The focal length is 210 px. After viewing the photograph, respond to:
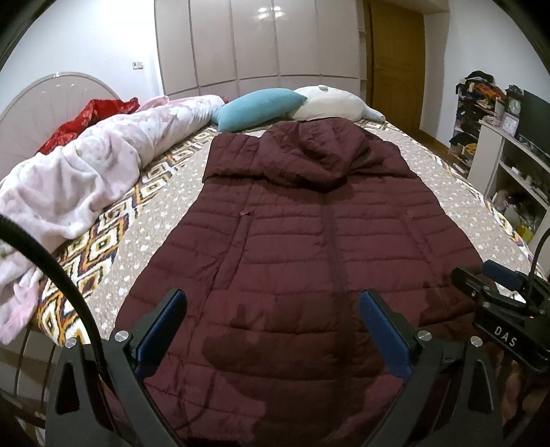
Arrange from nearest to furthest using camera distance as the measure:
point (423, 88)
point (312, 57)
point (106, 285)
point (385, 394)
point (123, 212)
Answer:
point (385, 394) → point (106, 285) → point (123, 212) → point (312, 57) → point (423, 88)

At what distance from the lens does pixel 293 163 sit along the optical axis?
36.6cm

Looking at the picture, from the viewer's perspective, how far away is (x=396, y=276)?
0.223m

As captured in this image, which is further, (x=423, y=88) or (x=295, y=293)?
(x=423, y=88)

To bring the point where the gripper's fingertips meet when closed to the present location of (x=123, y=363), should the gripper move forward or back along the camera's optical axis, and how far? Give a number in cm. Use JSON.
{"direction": "back", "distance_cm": 8.3}

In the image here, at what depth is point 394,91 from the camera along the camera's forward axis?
2101 millimetres

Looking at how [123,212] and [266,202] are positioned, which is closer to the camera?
[266,202]

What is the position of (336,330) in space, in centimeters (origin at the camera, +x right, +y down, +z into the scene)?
(6.1, 9.7, 18.2)

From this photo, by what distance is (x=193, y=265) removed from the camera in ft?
0.866

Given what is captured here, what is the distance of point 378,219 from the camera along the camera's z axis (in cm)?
31.1

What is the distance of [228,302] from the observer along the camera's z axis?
22.1cm

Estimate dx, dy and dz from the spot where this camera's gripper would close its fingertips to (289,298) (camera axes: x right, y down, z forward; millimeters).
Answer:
(17, 39, 88)

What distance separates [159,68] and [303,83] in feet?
5.186

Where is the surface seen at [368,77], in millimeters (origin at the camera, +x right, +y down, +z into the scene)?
(1249, -2000, 2041)

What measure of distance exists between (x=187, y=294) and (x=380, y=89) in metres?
3.123

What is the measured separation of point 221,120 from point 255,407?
959mm

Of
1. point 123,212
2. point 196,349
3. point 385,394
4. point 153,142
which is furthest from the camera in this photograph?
point 153,142

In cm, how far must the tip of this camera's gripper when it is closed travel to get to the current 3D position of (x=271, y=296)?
9.9

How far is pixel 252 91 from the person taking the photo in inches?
71.67

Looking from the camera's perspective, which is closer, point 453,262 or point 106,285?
point 453,262

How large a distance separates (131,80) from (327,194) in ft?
6.601

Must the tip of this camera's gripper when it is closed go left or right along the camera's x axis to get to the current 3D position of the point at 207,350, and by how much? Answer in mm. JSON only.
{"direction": "left", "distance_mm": 66}

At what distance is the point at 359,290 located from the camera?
215mm

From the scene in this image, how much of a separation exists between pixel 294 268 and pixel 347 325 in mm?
96

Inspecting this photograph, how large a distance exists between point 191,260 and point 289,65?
215.5 cm

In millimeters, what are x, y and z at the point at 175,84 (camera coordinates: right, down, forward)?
(-1058, -1574, 1707)

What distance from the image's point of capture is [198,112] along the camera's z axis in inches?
35.93
